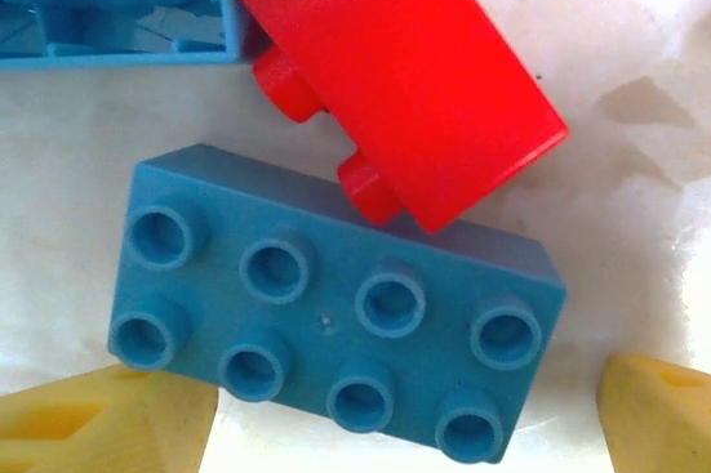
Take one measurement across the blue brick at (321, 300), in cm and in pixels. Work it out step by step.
Real span: about 5.9 cm
Edge pixels: (122, 242), (540, 365)
Apparent span = sqrt((540 - 122)^2 + (365 - 242)^2) = 436 px
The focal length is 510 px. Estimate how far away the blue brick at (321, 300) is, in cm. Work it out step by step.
Depth = focal length * real span / apparent span = 510 * 5.9 / 436 = 6.9 cm
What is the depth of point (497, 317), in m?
0.071
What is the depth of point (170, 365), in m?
0.074
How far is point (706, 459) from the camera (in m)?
0.062
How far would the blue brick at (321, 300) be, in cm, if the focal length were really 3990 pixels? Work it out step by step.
Depth = focal length * real span / apparent span = 3990 * 5.9 / 436 = 54.0 cm
